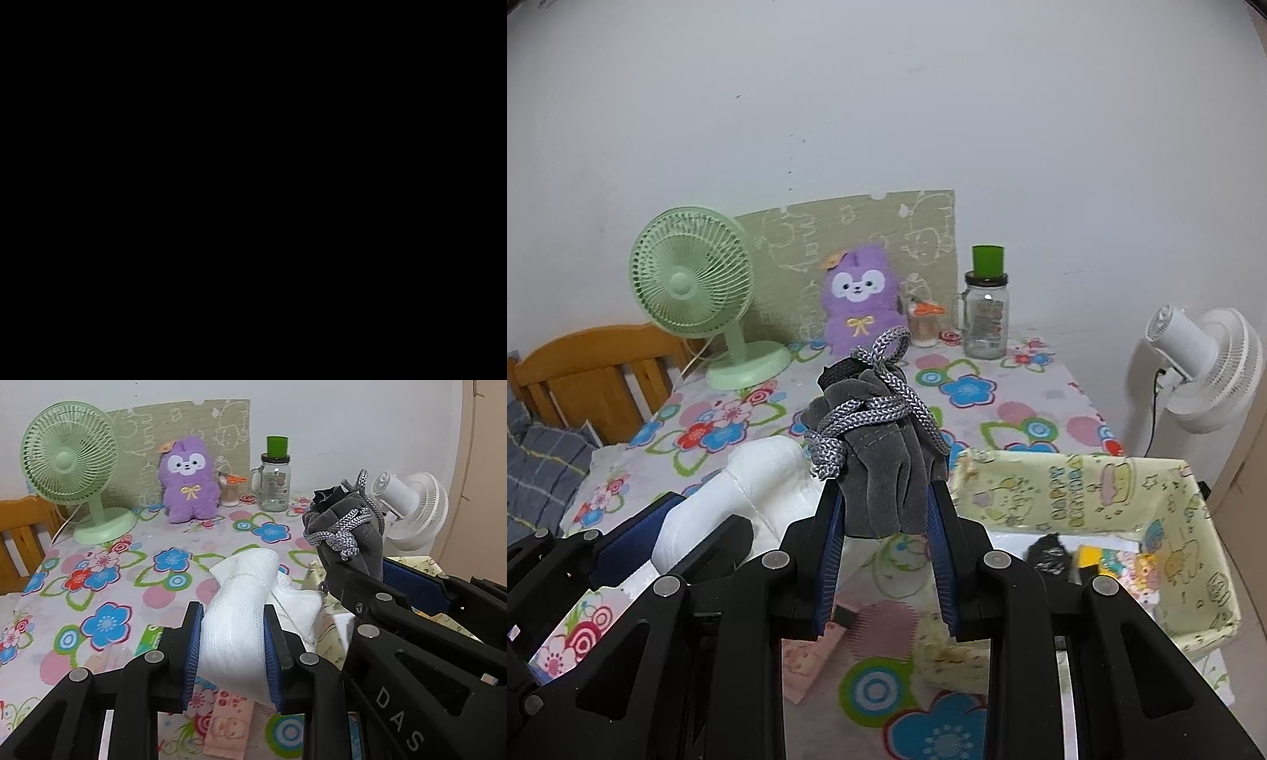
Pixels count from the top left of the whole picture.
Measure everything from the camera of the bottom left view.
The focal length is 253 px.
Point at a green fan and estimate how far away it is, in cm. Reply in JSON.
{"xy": [71, 464], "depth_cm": 38.9}
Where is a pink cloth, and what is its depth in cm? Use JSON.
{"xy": [230, 729], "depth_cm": 19.9}
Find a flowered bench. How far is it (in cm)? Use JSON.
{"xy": [128, 582], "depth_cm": 41.2}
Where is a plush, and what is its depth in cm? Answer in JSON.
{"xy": [190, 480], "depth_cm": 57.4}
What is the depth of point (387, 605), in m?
0.074
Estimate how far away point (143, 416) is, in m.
0.576
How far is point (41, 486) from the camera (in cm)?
40.3
